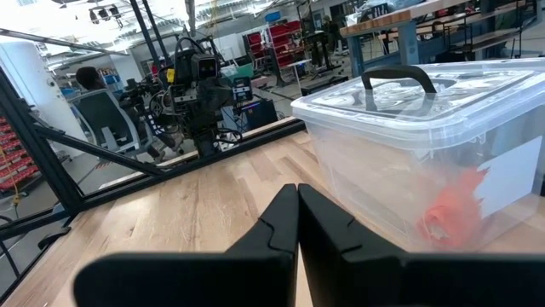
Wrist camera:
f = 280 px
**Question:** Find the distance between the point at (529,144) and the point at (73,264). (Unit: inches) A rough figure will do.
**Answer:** Roughly 26 inches in a straight line.

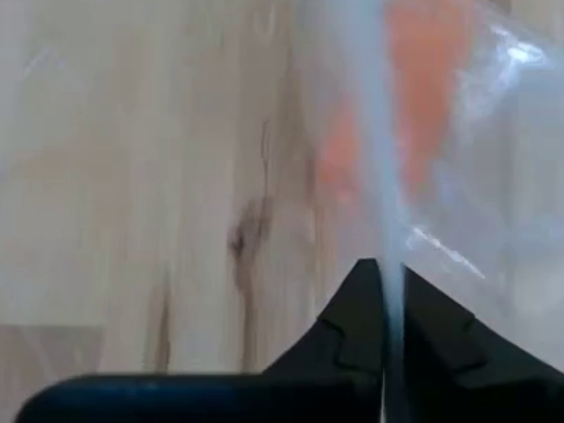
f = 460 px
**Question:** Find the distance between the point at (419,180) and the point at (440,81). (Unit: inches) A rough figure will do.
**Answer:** Roughly 2 inches in a straight line.

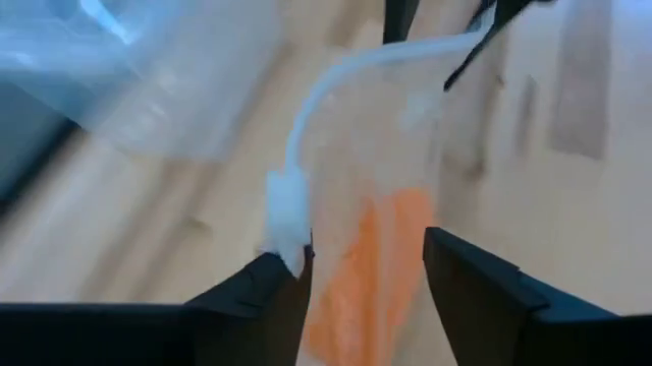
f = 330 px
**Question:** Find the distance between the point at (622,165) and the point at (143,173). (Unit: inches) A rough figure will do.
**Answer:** Roughly 17 inches in a straight line.

